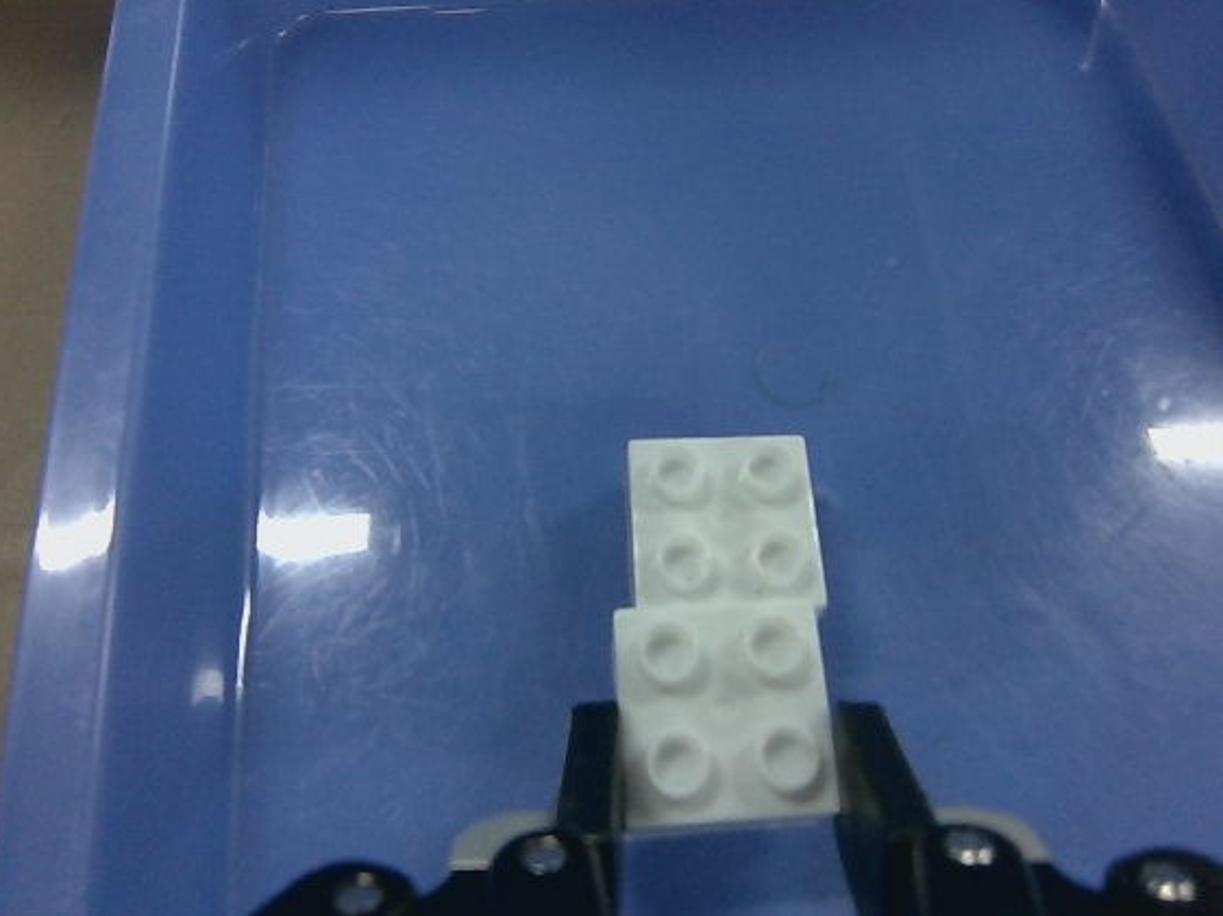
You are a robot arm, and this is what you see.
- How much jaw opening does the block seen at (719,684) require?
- 3.1 cm
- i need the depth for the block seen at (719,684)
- 15.3 cm
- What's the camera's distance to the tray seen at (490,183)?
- 23.3 cm
